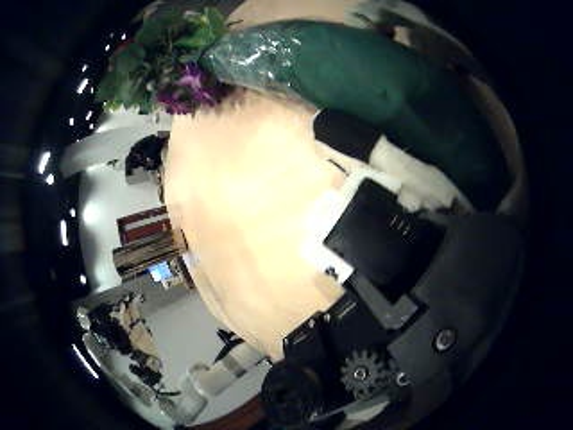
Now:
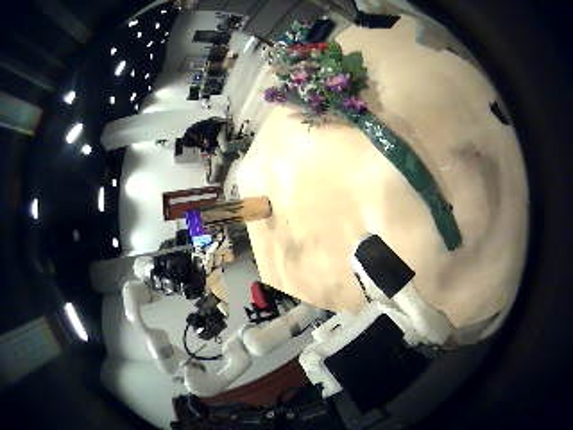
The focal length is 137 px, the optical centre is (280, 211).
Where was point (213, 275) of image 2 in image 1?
[135, 331]
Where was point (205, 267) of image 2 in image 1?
[123, 327]
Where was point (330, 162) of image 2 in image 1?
[207, 191]
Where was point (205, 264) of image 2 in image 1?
[122, 323]
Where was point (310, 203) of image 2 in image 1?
[207, 245]
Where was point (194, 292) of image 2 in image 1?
moved
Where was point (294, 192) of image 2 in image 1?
[195, 228]
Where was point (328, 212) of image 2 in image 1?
[222, 261]
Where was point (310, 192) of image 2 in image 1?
[203, 231]
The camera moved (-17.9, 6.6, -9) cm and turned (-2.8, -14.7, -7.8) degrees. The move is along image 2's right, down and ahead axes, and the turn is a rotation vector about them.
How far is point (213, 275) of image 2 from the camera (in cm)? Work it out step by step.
Match in image 1: (135, 331)
Lens distortion: too large to triangulate
Depth by eye: about 32.1 cm
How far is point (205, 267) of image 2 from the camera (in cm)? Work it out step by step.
Match in image 1: (123, 327)
Lens distortion: too large to triangulate
Depth by eye: about 29.8 cm
